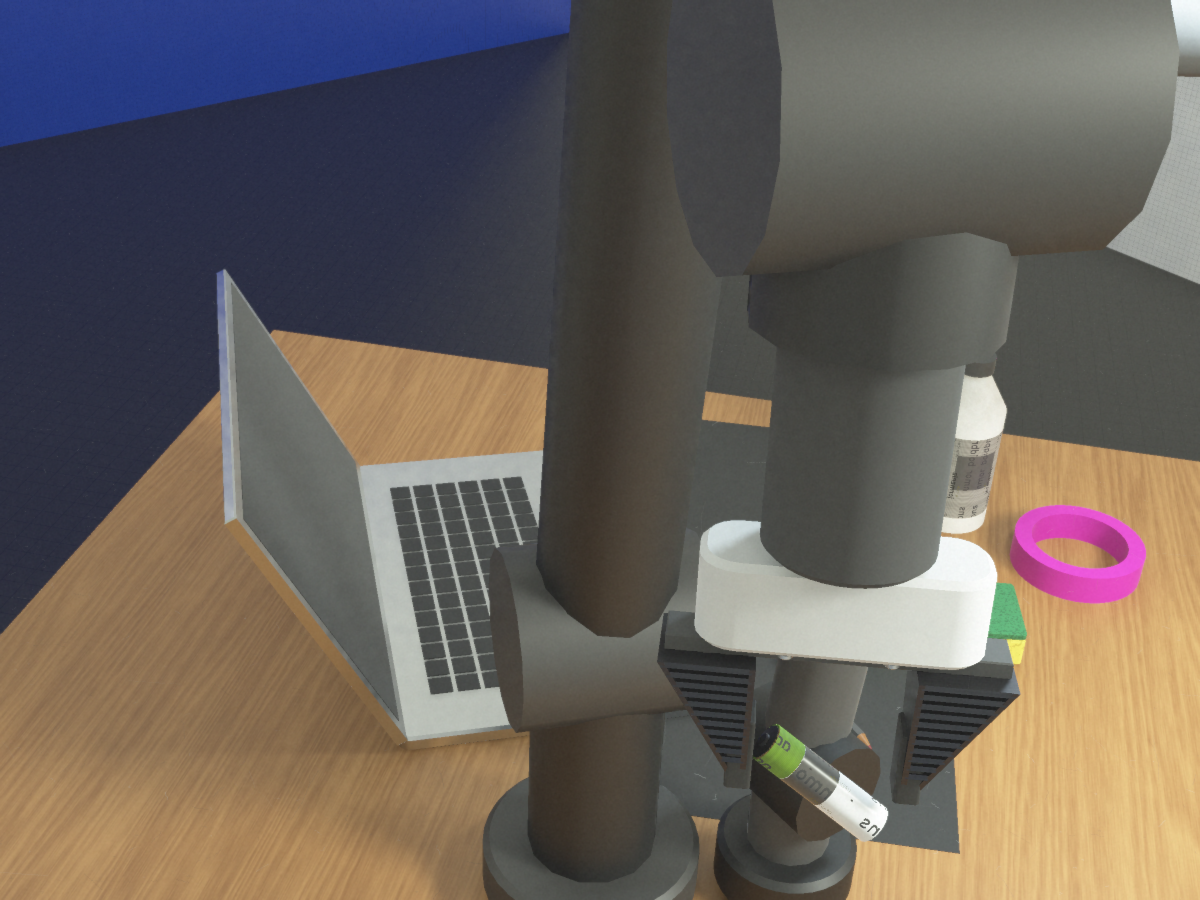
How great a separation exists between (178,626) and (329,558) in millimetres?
155

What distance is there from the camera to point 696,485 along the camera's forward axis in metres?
1.321

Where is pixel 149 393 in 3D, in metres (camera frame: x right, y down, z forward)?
(-0.881, -0.110, 2.996)

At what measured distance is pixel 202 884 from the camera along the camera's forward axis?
92.3 centimetres

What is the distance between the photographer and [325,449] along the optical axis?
120.9 cm

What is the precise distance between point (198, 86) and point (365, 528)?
3.474 meters

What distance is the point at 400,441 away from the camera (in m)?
1.364

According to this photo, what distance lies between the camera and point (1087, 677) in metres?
1.122

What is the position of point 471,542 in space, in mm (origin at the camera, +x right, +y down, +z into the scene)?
(-102, 73, 1215)

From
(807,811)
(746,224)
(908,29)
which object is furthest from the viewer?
(807,811)

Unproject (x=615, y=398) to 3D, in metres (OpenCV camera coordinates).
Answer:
(0.007, -0.023, 0.693)

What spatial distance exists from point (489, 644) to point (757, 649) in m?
0.638

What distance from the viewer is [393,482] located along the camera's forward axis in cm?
128.4

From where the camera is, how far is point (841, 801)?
1.704 ft

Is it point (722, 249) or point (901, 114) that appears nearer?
point (901, 114)

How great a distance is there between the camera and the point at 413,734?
1.024 meters

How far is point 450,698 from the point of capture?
3.465 feet

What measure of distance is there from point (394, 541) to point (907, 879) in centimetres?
48.1

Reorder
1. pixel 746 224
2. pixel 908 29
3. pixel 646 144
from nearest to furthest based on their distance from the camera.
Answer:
1. pixel 908 29
2. pixel 746 224
3. pixel 646 144

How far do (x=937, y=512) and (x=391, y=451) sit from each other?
3.052 ft

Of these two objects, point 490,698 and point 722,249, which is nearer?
point 722,249

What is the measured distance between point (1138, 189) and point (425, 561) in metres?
0.845

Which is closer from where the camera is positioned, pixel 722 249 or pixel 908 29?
pixel 908 29
